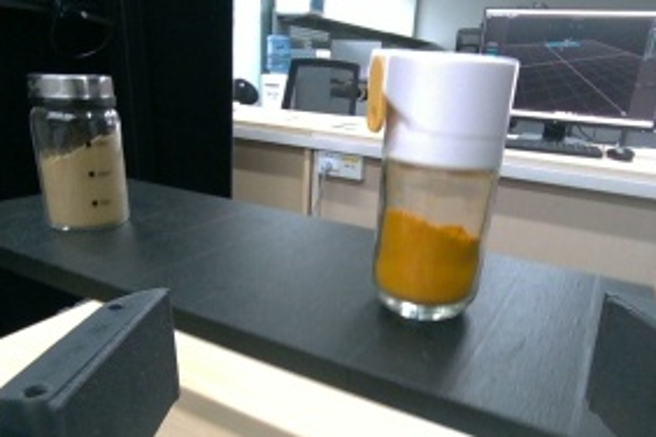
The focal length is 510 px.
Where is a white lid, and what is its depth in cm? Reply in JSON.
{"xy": [447, 112], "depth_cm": 24.9}
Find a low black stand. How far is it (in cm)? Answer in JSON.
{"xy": [284, 289], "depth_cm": 31.5}
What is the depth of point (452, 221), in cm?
26.9
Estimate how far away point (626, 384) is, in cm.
9.2
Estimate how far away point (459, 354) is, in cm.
25.8
